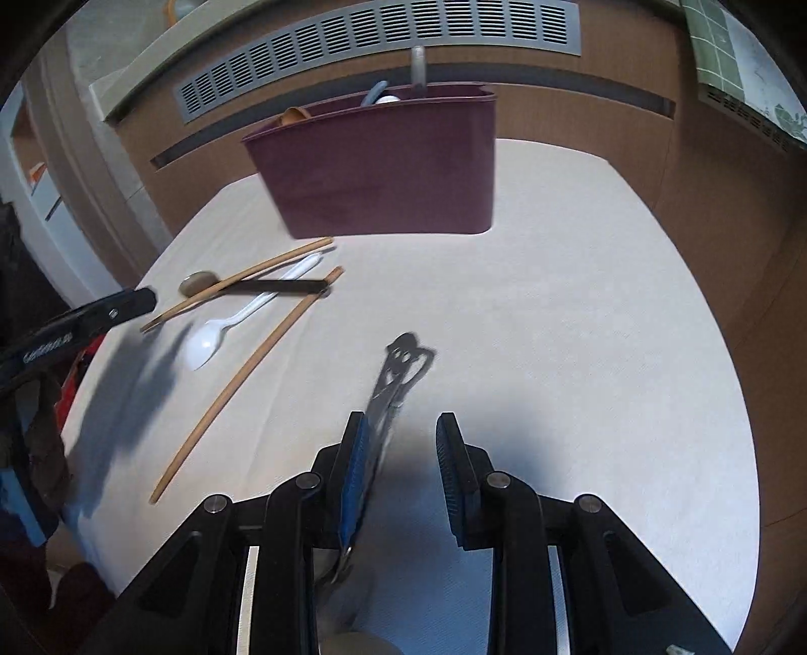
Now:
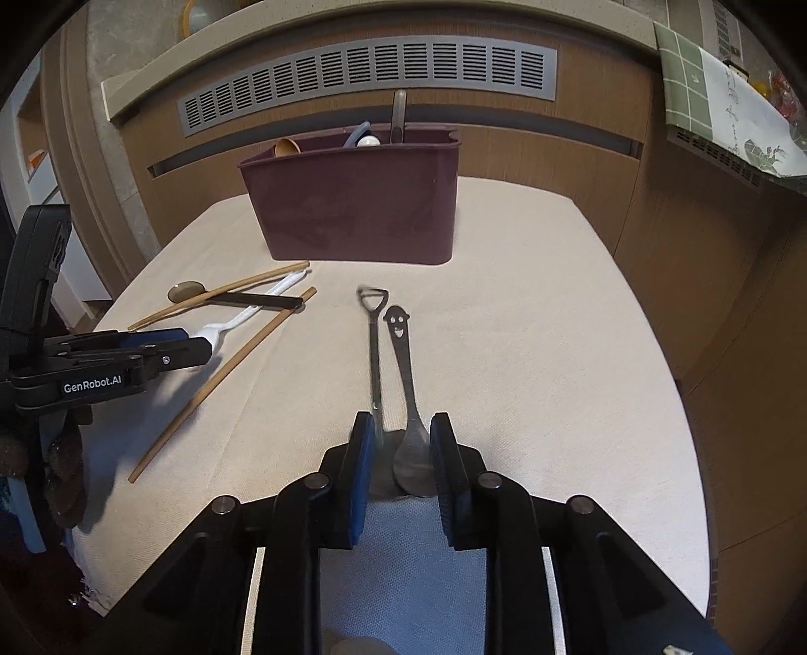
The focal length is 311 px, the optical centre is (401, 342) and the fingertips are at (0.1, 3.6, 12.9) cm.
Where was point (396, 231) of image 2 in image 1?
[428, 198]
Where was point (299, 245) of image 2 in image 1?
[319, 221]
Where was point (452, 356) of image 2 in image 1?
[504, 339]
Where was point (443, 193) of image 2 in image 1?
[479, 151]
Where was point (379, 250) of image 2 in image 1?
[411, 220]
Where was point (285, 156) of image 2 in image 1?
[293, 124]
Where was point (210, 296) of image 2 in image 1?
[224, 285]
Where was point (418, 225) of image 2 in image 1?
[453, 190]
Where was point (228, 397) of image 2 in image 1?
[251, 401]
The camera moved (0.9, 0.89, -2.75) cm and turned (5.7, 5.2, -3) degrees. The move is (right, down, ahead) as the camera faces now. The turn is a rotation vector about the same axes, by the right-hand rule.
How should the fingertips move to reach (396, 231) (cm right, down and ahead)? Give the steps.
Match in image 1: (428, 198)
Lens distortion: too large to triangulate
Estimated depth ~ 23.8 cm
Right of the camera ~ -0.4 cm
Down from the camera ~ -8.9 cm
Offset = (right, down, depth) - fingertips = (-0.4, -8.9, 23.8) - (0.1, 3.6, 12.9) = (-0.5, -12.5, 10.9) cm
Between the fingers? no
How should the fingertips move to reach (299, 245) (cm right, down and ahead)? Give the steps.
Match in image 1: (319, 221)
Lens distortion: small
Without the rotation = (319, 221) rotated by (-5.7, -5.2, 3) degrees = (297, 248)
Shift in y = 248 - 245 = 3 px, too small to triangulate
Estimated depth ~ 26.4 cm
Right of the camera ~ -9.3 cm
Down from the camera ~ -8.9 cm
Offset = (right, down, depth) - fingertips = (-9.3, -8.9, 26.4) - (0.1, 3.6, 12.9) = (-9.4, -12.5, 13.5) cm
Between the fingers? no
